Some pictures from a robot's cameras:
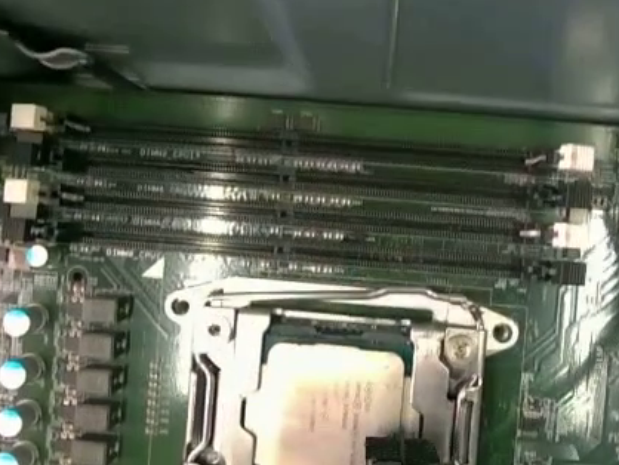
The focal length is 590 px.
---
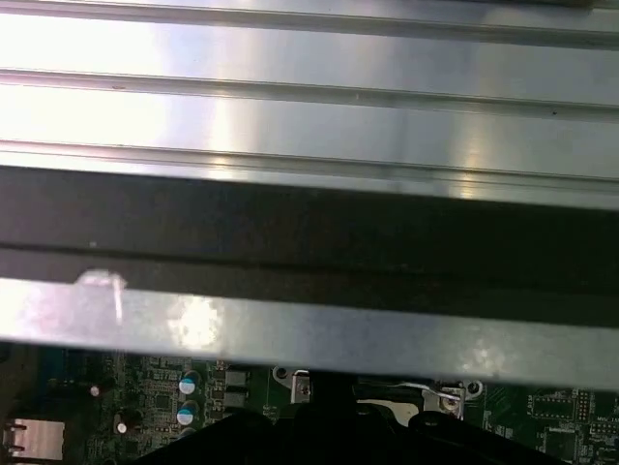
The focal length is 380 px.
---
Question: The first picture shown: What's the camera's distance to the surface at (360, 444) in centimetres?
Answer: About 16.3cm

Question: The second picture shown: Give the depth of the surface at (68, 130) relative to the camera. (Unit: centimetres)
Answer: About 20.6cm

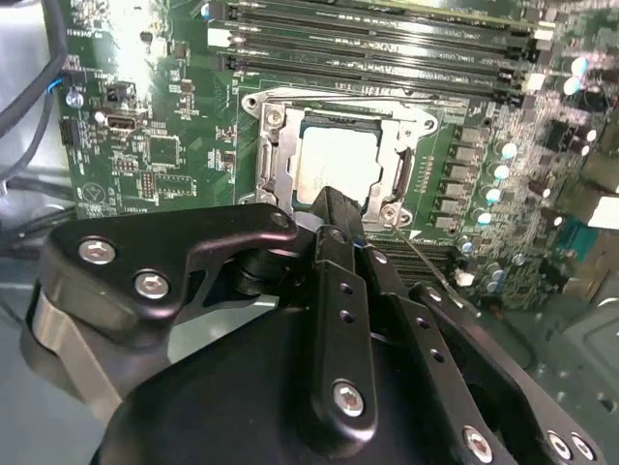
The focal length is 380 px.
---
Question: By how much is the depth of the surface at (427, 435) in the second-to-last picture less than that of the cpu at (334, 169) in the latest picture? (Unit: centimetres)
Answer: 10.0cm

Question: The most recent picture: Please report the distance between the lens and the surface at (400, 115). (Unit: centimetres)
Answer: About 20.0cm

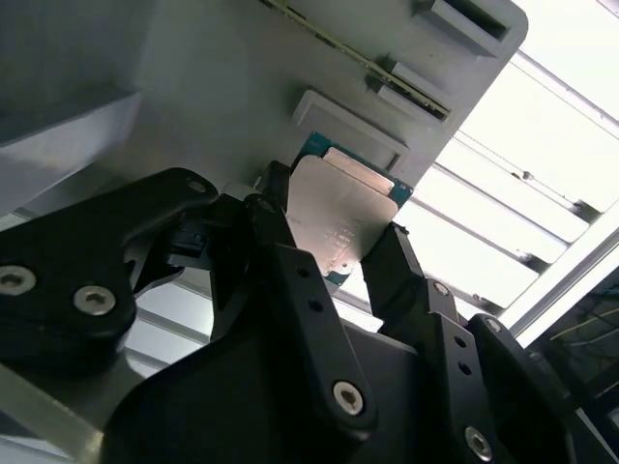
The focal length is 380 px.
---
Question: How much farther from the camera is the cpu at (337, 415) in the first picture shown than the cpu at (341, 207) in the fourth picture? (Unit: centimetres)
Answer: 2.2cm

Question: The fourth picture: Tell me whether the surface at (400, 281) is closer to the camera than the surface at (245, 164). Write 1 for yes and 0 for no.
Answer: 1

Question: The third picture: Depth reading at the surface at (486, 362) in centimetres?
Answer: About 9.7cm

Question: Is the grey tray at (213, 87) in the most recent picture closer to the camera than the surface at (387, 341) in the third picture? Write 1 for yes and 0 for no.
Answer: 0

